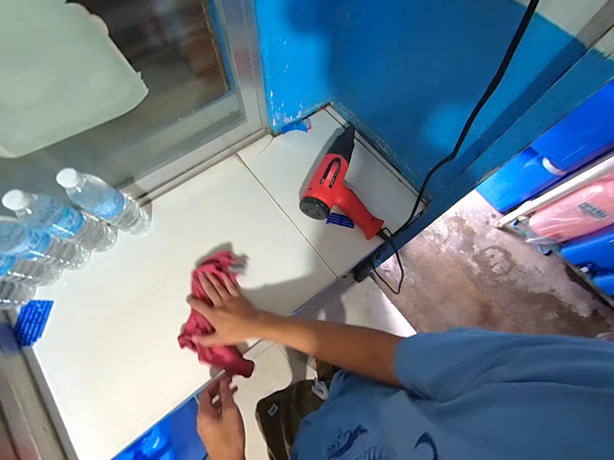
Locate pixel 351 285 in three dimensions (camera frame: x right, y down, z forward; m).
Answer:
(0.236, 0.290, 1.385)

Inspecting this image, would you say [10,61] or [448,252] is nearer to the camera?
[10,61]

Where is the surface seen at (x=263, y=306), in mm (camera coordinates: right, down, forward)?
(-95, 167, 573)

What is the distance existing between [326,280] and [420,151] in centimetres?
36.2

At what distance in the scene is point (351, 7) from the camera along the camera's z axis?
541 mm

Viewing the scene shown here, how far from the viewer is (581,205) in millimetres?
1090

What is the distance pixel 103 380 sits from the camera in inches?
20.37

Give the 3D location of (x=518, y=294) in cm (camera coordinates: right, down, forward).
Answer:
(111.8, 33.9, 139.2)

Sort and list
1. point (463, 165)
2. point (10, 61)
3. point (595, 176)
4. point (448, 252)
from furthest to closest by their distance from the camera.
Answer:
point (448, 252)
point (595, 176)
point (463, 165)
point (10, 61)

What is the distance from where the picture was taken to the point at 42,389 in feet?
1.62

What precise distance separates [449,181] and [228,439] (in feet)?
1.99

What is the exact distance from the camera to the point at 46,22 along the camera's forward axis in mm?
332

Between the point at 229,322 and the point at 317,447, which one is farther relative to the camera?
the point at 229,322

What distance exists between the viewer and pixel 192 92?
0.82 metres

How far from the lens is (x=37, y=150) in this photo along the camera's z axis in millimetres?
428

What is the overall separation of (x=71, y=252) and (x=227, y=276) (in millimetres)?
316

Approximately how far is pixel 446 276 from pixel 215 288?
1.31 metres

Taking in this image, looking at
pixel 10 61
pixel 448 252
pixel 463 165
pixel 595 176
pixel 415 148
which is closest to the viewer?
pixel 10 61

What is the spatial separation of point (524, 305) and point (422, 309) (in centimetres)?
53.8

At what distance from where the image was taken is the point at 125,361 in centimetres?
53.8

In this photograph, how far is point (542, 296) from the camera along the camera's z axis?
1375 mm

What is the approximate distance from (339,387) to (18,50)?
2.149ft

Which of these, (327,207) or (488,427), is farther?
(327,207)
